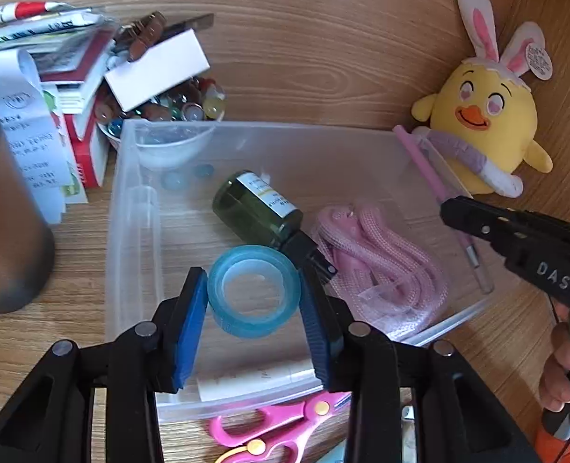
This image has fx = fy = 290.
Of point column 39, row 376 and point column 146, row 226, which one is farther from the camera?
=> point column 146, row 226
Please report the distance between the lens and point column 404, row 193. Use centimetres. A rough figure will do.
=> 28
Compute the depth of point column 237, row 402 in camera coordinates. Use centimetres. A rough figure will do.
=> 8
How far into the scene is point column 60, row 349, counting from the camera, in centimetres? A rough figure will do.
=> 6
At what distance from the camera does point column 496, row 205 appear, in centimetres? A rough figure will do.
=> 36
